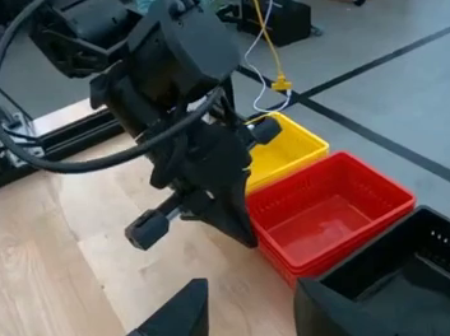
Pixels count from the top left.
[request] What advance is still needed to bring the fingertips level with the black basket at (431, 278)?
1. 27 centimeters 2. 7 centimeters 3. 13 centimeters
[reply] 1.
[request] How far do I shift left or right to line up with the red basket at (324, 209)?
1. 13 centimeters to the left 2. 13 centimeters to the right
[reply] 2.
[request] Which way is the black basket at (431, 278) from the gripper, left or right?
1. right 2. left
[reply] 1.
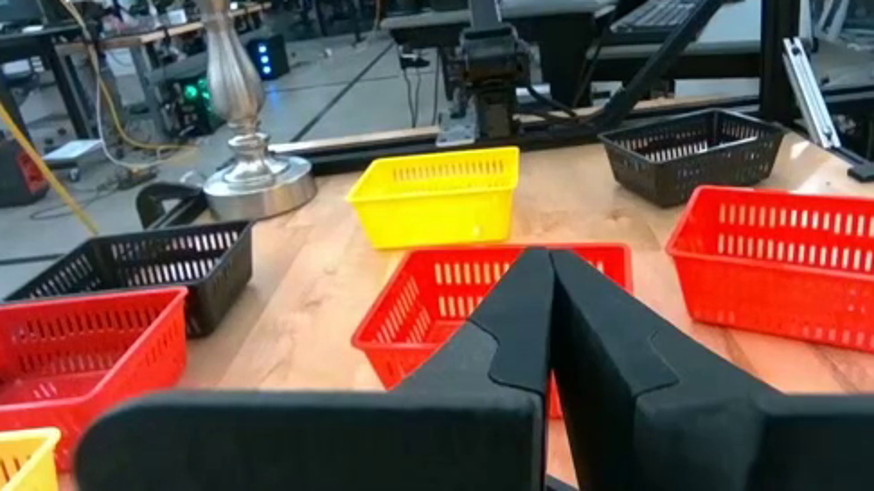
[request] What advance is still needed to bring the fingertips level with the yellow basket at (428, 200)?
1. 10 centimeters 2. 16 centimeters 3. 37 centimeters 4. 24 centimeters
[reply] 3.
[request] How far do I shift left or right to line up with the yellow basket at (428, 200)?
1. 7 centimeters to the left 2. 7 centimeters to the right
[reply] 1.
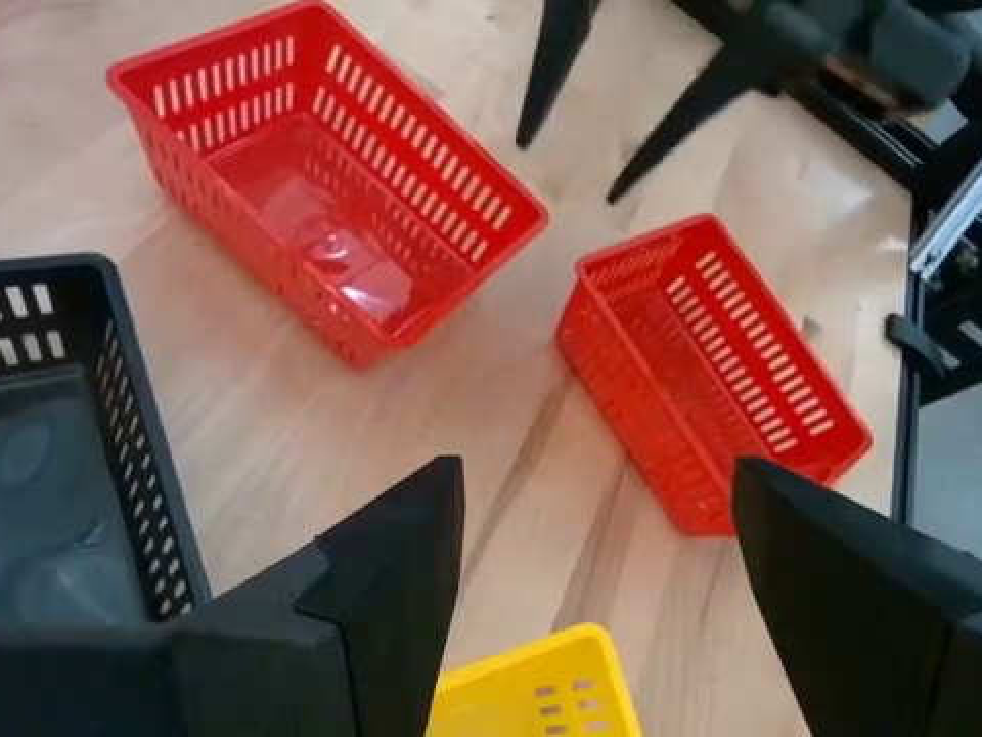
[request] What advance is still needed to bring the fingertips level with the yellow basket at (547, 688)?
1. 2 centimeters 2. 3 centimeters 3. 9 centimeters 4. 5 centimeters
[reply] 3.
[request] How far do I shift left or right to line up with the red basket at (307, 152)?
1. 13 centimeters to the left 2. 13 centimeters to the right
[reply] 1.
